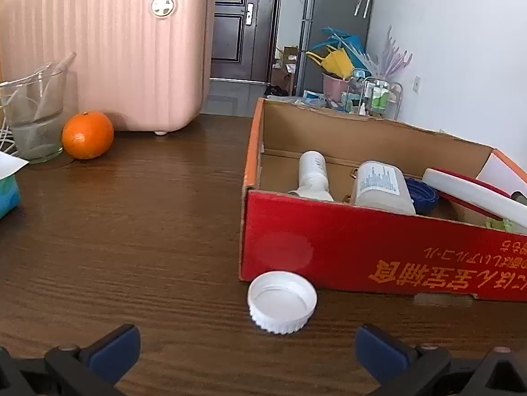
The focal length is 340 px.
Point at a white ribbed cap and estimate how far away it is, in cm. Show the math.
Location: (282, 301)
Endpoints: (247, 294), (313, 311)
Size in pixels = √((313 - 247)² + (311 - 294)²) = 68 px
Real size ≈ 4.1 cm
Distance = focal length × real size / size in pixels = 340 × 4.1 / 68 = 20.5 cm
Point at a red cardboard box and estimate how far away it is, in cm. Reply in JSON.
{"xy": [387, 255], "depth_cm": 20.2}
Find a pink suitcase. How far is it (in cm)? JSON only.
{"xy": [111, 46], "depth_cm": 33.9}
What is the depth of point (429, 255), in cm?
19.9
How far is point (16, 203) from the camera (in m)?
0.27
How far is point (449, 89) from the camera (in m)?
1.21
